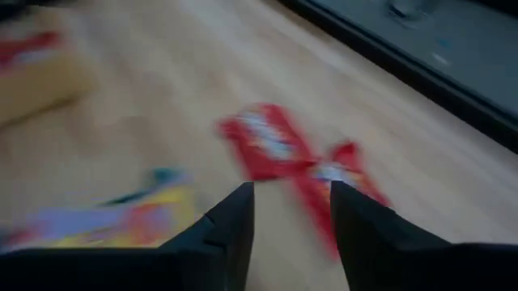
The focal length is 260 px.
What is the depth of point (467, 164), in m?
0.231
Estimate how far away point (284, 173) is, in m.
0.232
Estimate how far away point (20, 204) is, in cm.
23.4
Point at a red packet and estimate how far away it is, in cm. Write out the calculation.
Position in the image: (270, 145)
Edge pixels: (240, 159), (292, 127)
Size in the image = sqrt((292 - 240)^2 + (159 - 127)^2) = 61 px
Physical size ≈ 5.9 cm
Distance = focal length * physical size / size in the image = 260 * 5.9 / 61 = 25.1 cm
